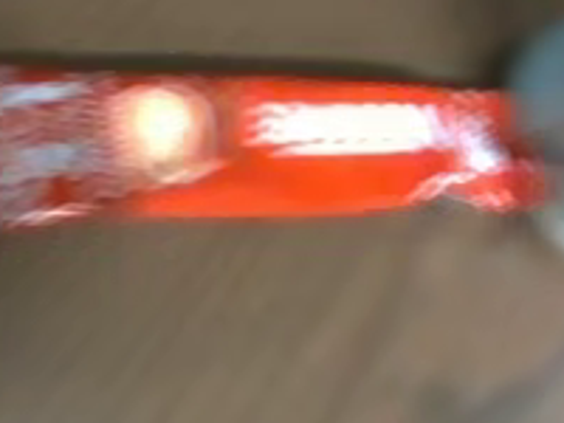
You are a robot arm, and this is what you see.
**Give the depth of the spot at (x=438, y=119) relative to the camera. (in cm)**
20.8 cm.

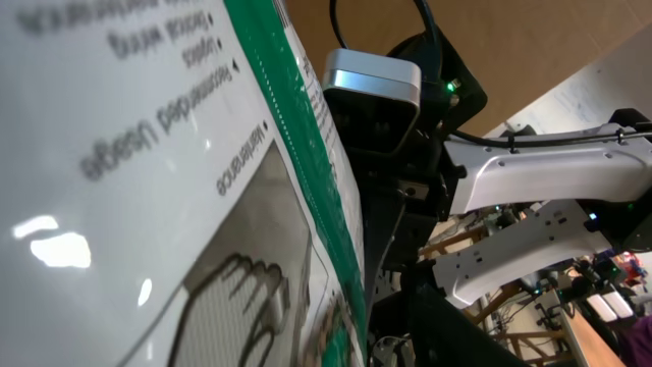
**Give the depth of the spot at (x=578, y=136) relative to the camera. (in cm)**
31.4 cm.

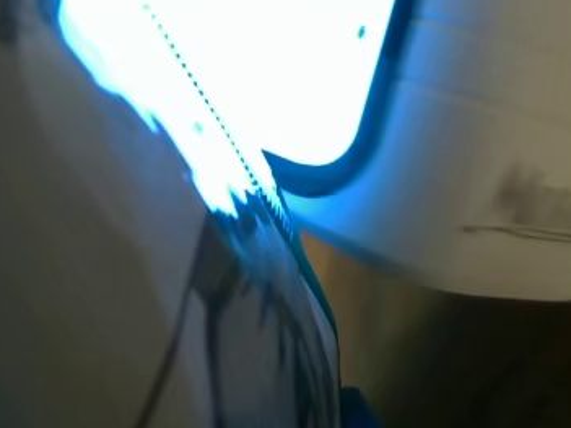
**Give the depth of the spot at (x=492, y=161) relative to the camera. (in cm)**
8.9 cm.

